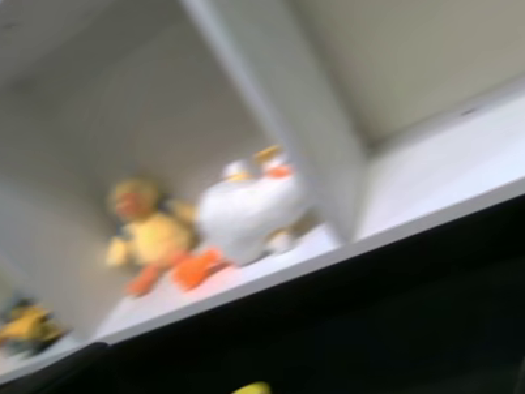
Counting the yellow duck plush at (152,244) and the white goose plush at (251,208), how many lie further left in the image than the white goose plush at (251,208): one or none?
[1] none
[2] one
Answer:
[2] one
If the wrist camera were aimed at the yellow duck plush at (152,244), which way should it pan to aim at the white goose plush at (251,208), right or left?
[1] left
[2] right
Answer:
[2] right
